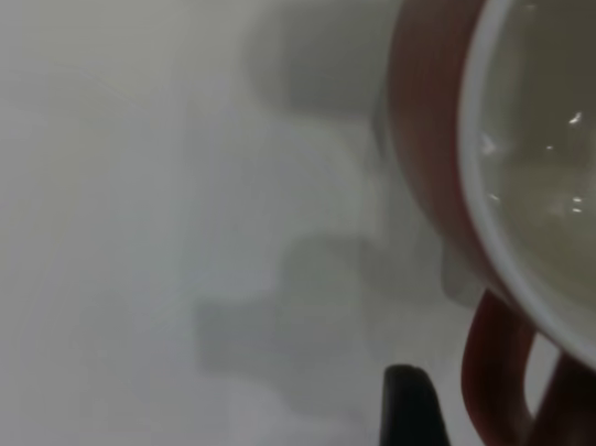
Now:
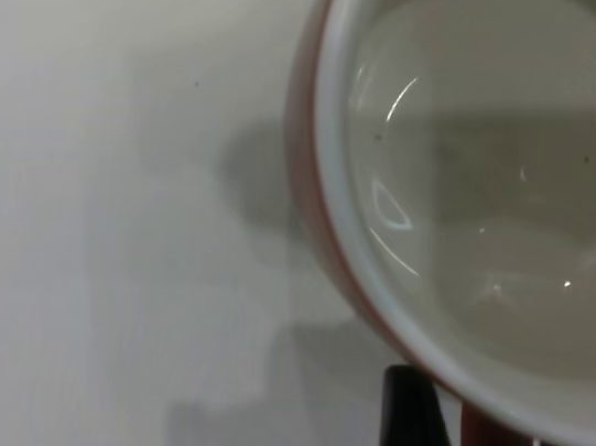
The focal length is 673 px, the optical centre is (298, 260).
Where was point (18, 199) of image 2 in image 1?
out of view
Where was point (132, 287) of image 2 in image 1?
out of view
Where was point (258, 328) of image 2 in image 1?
out of view
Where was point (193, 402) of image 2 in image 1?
out of view
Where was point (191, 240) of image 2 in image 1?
out of view
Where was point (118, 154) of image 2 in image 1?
out of view
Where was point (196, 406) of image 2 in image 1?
out of view
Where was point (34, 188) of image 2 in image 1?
out of view
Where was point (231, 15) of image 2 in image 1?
out of view
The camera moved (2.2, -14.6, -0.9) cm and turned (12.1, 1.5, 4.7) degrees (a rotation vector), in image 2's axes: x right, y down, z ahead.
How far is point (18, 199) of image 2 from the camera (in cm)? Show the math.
Match in image 1: out of view, so can't triangulate
Depth ≈ 19.2 cm
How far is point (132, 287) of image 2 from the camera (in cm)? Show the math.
Match in image 1: out of view, so can't triangulate
Depth ≈ 19.3 cm
